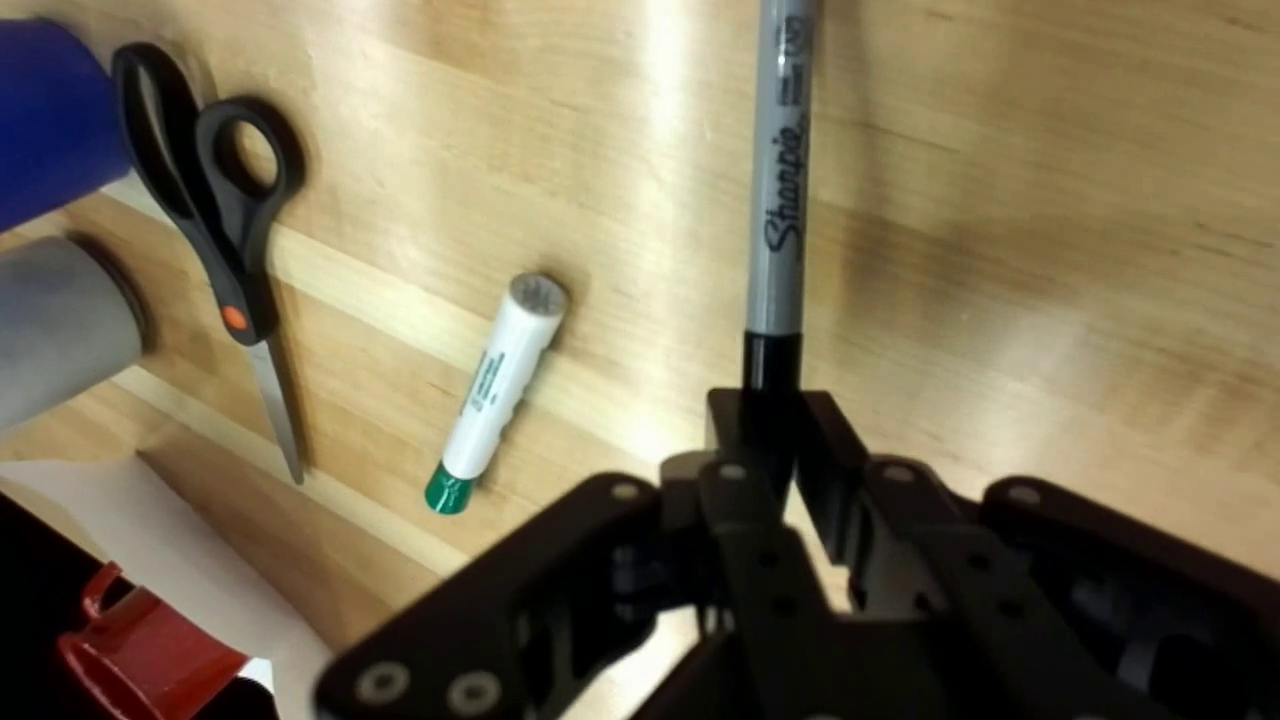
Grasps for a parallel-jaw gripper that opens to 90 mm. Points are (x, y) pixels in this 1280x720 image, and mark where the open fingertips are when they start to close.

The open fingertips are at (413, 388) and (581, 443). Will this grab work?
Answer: Yes

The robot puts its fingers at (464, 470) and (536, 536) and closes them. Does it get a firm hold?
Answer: No

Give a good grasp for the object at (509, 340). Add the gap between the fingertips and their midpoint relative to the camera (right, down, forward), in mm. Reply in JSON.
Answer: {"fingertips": [[455, 369], [541, 435]], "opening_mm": 38, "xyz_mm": [-50, 15, 256]}

